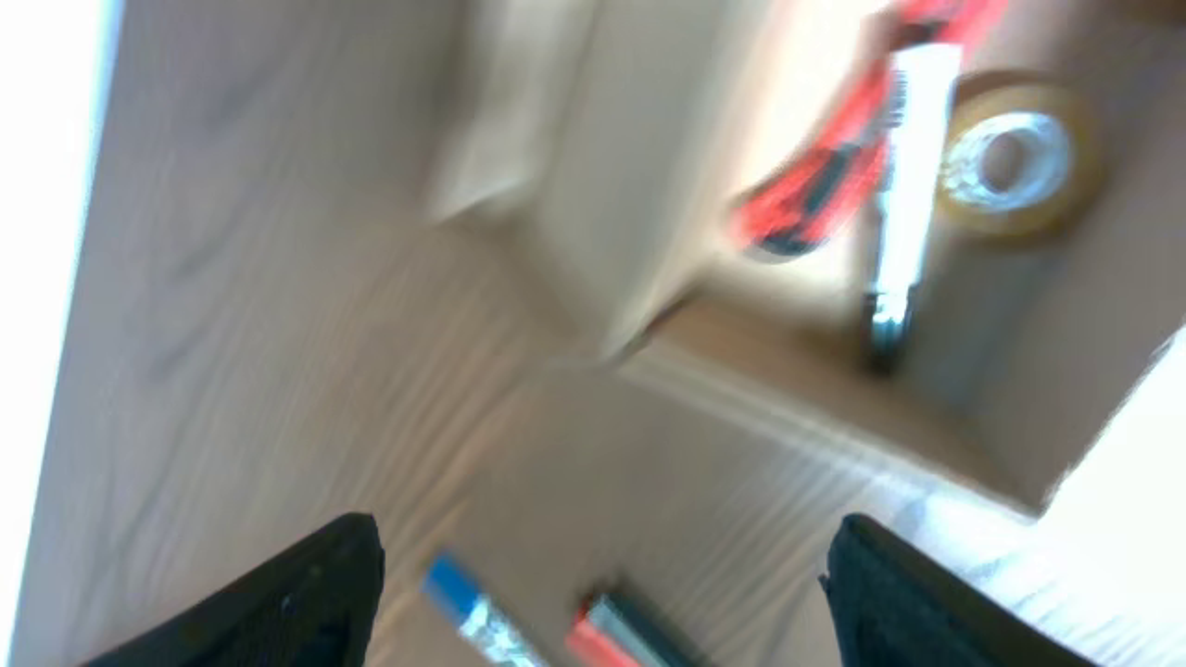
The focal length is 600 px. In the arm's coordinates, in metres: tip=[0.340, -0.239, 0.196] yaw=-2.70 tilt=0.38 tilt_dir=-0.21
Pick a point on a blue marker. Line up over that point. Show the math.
Blue marker: at (479, 619)
Where the gripper would land: (706, 349)
Offset right in the picture ≈ -0.140 m
Offset up in the picture ≈ -0.204 m
Picture right, in the arm's axes = (cos(yaw), sin(yaw)) = (cos(-2.70), sin(-2.70)) = (-0.904, -0.427)
Picture up, in the arm's axes = (-sin(yaw), cos(yaw)) = (0.427, -0.904)
Move = offset right × picture right + offset up × picture up = -0.140 × (-0.904, -0.427) + (-0.204) × (0.427, -0.904) = (0.039, 0.244) m
Target = tip + move = (0.340, -0.239) + (0.039, 0.244) = (0.379, 0.005) m
Length of the move = √(0.039² + 0.244²) = 0.247 m
Lined up to begin with (within 0.02 m)? 0.247 ≥ 0.02, so no
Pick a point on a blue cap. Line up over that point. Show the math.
Blue cap: at (451, 586)
Where the gripper would land: (706, 349)
Offset right in the picture ≈ -0.161 m
Offset up in the picture ≈ -0.188 m
Picture right, in the arm's axes = (cos(yaw), sin(yaw)) = (cos(-2.70), sin(-2.70)) = (-0.904, -0.427)
Picture up, in the arm's axes = (-sin(yaw), cos(yaw)) = (0.427, -0.904)
Move = offset right × picture right + offset up × picture up = -0.161 × (-0.904, -0.427) + (-0.188) × (0.427, -0.904) = (0.065, 0.239) m
Target = tip + move = (0.340, -0.239) + (0.065, 0.239) = (0.405, 0.000) m
Length of the move = √(0.065² + 0.239²) = 0.248 m
Lined up to begin with (within 0.02 m)? 0.248 ≥ 0.02, so no
